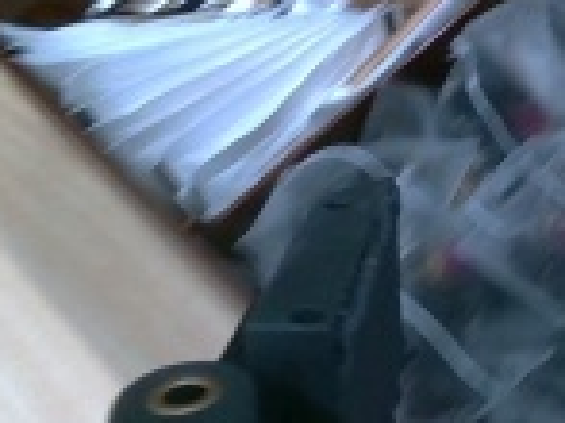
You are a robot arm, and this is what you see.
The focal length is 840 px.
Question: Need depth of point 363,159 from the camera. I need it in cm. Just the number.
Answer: 19.0

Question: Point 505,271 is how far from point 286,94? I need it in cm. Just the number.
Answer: 7.1

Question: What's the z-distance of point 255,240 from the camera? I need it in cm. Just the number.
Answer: 19.7

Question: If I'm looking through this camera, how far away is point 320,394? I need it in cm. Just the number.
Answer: 7.4

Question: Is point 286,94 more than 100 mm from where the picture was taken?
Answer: yes

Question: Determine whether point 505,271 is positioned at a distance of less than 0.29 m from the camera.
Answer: yes

